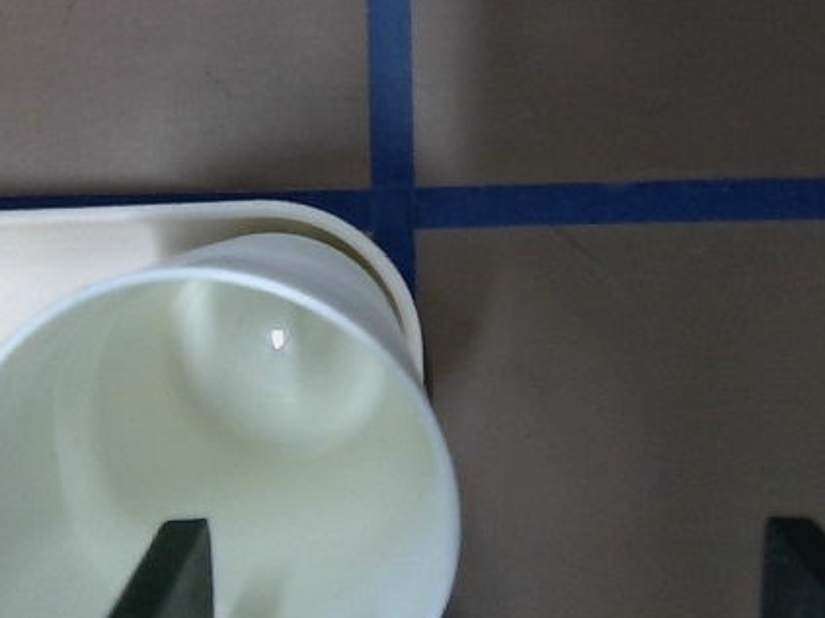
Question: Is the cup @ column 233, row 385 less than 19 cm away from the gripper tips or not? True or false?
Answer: true

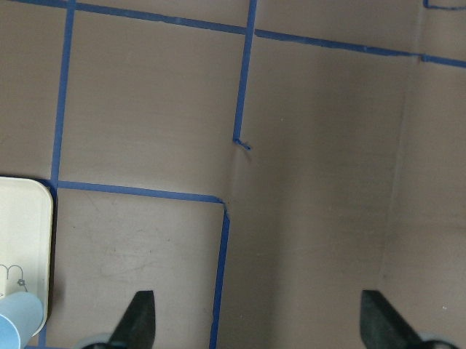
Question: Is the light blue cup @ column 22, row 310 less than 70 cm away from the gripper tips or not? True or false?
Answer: true

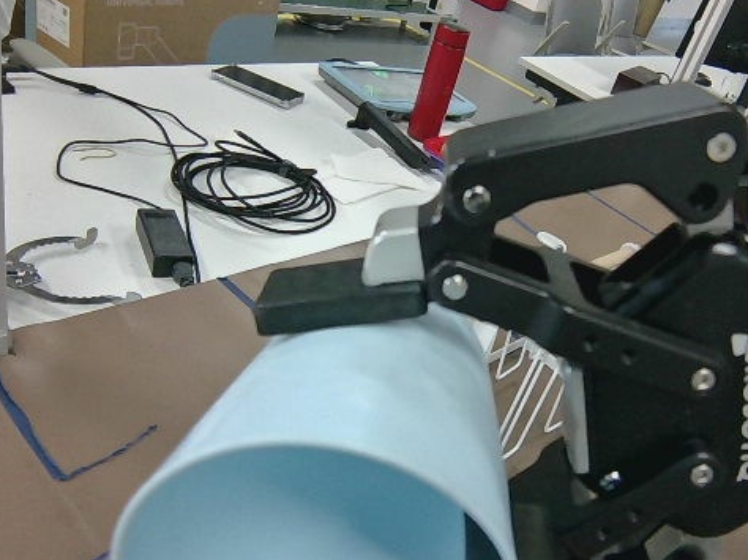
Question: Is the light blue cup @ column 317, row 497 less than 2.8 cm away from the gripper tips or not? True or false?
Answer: false

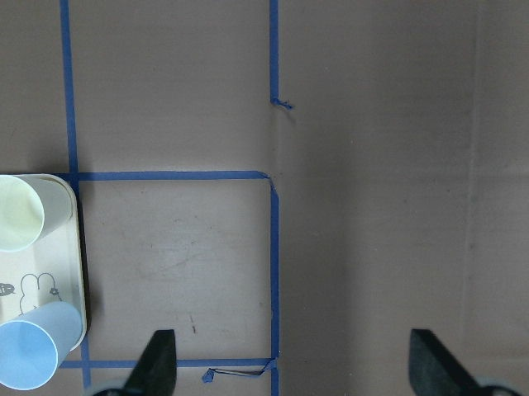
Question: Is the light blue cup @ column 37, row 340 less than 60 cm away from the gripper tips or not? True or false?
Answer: true

